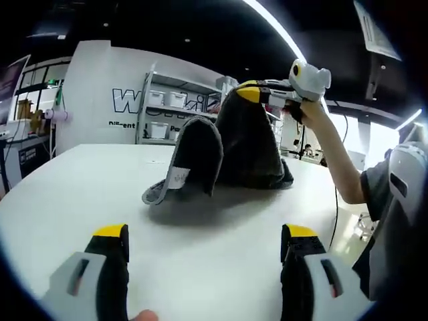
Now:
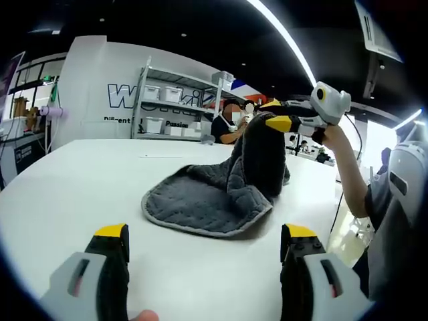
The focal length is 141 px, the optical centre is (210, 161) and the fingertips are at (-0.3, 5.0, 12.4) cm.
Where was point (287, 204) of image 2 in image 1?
[288, 207]
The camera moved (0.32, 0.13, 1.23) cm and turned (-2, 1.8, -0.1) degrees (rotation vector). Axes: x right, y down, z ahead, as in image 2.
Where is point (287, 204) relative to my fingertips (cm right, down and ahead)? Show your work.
Match in image 1: (288, 207)
Lens distortion: too large to triangulate
Estimated depth ~ 26.9 cm
Right of the camera ~ 17.2 cm
Down from the camera ~ 9.7 cm
From the fingertips = (right, down, depth) - fingertips = (17.2, 9.7, 26.9) - (-0.3, 5.0, 12.4) = (17.5, 4.7, 14.5) cm
Would the fingertips close on that exact spot? no
